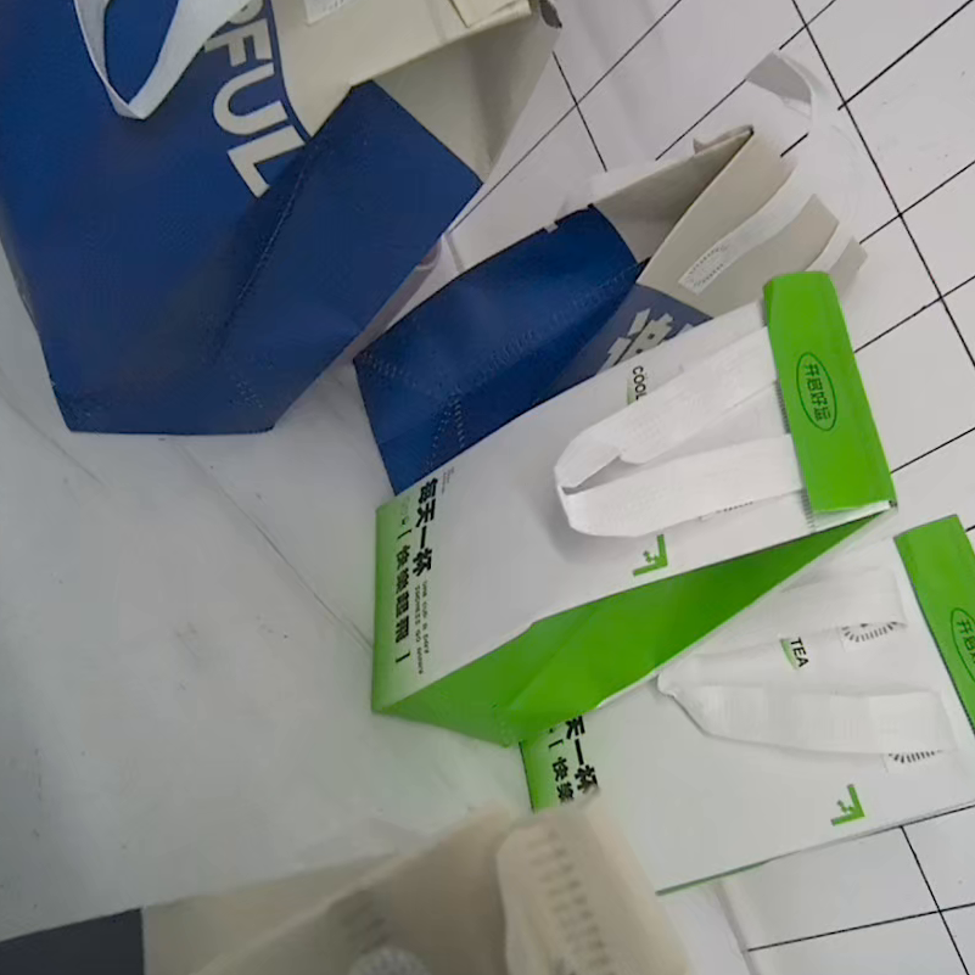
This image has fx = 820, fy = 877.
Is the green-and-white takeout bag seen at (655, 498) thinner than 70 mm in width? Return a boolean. false
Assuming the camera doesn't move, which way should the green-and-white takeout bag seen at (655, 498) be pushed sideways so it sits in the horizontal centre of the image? left
